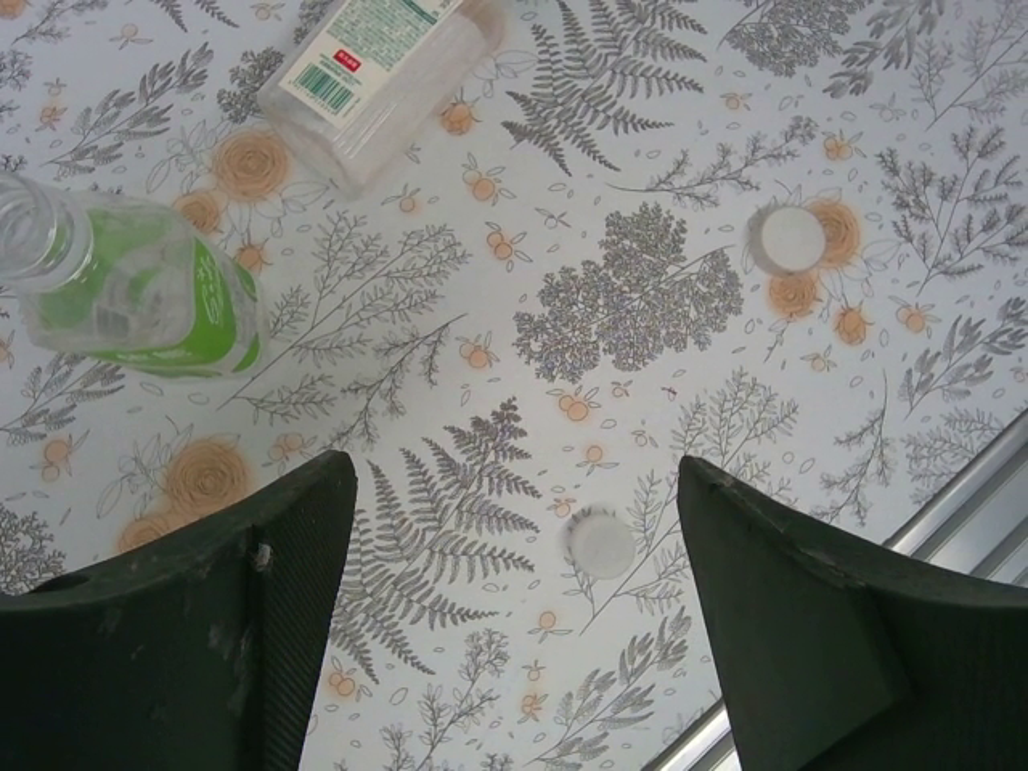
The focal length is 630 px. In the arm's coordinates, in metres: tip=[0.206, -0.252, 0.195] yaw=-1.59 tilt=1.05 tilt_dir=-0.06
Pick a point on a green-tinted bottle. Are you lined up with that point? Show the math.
Green-tinted bottle: at (137, 296)
Where the gripper would land if lowered straight down: (491, 483)
Offset right in the image ≈ -0.128 m
Offset up in the image ≈ 0.061 m
Image right, in the arm's axes = (cos(yaw), sin(yaw)) = (cos(-1.59), sin(-1.59)) = (-0.019, -1.000)
Image up, in the arm's axes = (-sin(yaw), cos(yaw)) = (1.000, -0.019)
Move = offset right × image right + offset up × image up = -0.128 × (-0.019, -1.000) + 0.061 × (1.000, -0.019) = (0.063, 0.127) m
Target = tip + move = (0.206, -0.252) + (0.063, 0.127) = (0.269, -0.125) m
Distance to move = √(0.063² + 0.127²) = 0.142 m
Lined up (within 0.02 m)? 0.142 ≥ 0.02, so no
